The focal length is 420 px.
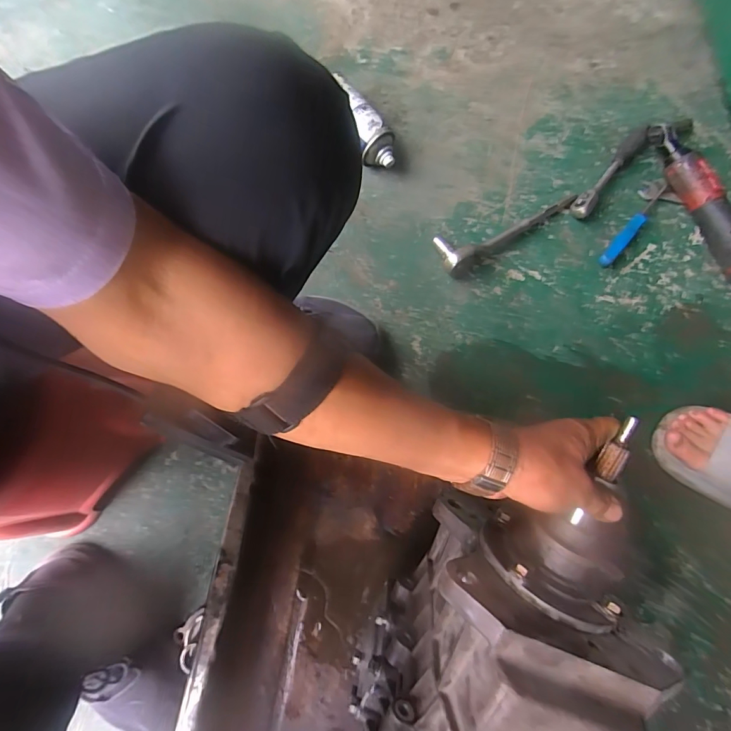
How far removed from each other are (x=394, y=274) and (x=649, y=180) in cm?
41.9

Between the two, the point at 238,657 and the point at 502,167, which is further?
the point at 502,167

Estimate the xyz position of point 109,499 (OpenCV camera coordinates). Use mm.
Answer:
(-345, 181, 574)

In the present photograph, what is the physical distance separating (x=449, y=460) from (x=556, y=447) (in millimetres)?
76

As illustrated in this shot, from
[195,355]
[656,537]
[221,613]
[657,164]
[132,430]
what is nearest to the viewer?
[195,355]

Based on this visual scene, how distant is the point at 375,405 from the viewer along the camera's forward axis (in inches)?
9.65

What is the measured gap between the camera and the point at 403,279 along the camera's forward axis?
2.089 ft

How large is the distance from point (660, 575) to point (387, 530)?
0.360m

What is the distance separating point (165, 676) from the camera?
19.85 inches

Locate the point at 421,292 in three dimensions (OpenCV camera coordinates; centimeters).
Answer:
(8.3, -10.9, 63.3)

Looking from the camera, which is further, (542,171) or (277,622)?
(542,171)

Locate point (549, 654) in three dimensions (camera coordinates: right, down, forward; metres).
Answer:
(0.119, 0.187, 0.275)

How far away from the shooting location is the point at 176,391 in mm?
235

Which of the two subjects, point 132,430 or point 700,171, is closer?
point 132,430

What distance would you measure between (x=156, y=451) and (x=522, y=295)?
568 millimetres

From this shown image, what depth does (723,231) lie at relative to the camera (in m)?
0.599

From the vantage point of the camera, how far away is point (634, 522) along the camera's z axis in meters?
0.570

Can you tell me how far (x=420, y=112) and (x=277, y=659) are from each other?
826mm

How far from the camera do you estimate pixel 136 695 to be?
0.486 meters

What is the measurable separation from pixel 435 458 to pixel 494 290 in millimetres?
430

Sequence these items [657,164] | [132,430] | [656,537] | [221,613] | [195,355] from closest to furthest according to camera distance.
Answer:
1. [195,355]
2. [221,613]
3. [132,430]
4. [656,537]
5. [657,164]

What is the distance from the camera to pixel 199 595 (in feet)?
1.820

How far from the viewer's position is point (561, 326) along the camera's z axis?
0.622 meters
